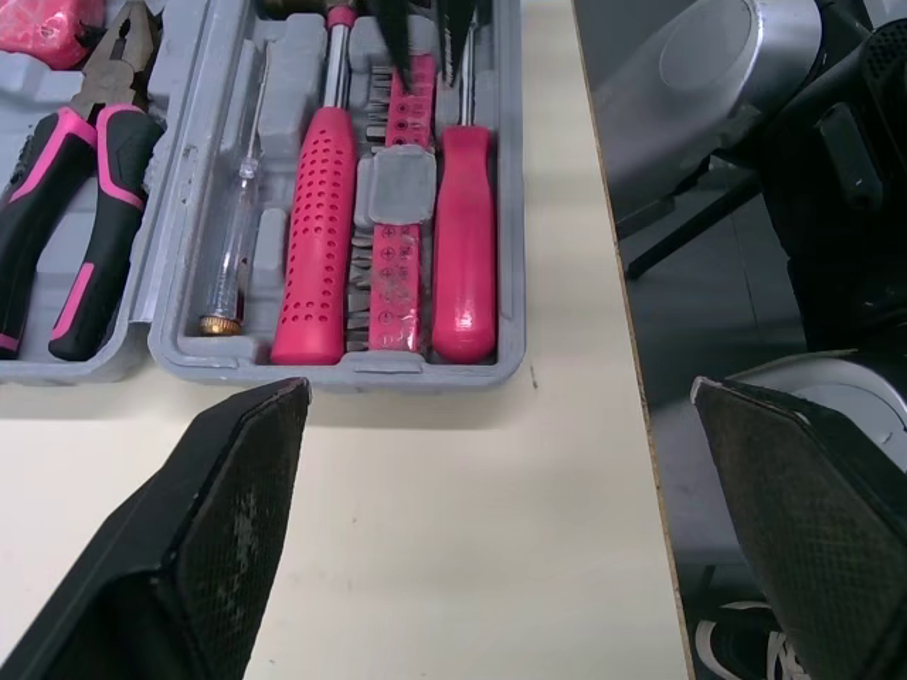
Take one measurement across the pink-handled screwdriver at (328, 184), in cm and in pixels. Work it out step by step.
True span ≈ 2.1 cm
Edges: (296, 180), (355, 188)
Apparent span = √((355 − 296)² + (188 − 180)²) = 60 px
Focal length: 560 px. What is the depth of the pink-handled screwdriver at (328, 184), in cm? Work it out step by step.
Depth = focal length × true span / apparent span = 560 × 2.1 / 60 = 19.6 cm
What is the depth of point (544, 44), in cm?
24.2
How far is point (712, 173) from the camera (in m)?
0.360
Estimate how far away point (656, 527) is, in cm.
18.0
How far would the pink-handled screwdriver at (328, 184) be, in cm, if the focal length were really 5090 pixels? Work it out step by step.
Depth = focal length × true span / apparent span = 5090 × 2.1 / 60 = 178.2 cm
